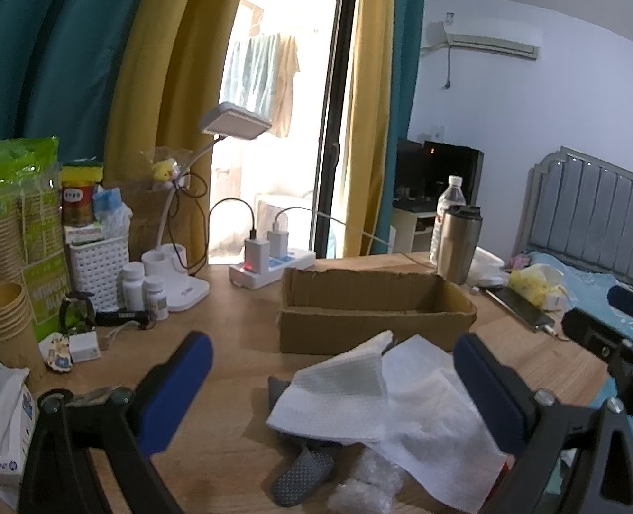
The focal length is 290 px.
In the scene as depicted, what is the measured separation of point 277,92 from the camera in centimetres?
158.1

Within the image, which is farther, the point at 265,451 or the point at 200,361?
the point at 265,451

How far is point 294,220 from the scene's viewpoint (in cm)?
192.5

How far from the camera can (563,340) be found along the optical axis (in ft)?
1.20

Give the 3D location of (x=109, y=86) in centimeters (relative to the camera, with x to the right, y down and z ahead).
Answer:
(-46.1, -36.8, 43.4)

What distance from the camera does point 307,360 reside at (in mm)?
345

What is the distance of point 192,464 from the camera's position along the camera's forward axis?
0.608 ft

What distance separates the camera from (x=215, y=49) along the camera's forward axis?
49.7cm

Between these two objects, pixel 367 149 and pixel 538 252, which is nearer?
pixel 367 149

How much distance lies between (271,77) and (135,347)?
1.70 meters

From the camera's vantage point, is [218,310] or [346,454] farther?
[218,310]

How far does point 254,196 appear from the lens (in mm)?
2101

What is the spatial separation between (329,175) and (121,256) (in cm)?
119.0

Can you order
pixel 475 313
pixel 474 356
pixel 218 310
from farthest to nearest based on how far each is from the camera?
pixel 218 310 > pixel 475 313 > pixel 474 356

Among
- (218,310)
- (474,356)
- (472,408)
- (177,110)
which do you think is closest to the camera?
(474,356)

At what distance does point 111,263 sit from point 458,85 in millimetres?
2508

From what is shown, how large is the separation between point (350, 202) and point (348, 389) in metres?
1.03

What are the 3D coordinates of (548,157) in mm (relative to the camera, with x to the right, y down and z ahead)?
(1737, -752, 1581)

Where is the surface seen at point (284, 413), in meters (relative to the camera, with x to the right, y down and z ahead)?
(-0.029, 0.136, 0.228)

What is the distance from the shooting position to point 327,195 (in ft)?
4.80

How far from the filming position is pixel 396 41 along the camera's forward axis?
1058mm

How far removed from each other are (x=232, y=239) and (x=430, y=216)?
1647 millimetres

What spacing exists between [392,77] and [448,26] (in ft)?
4.42
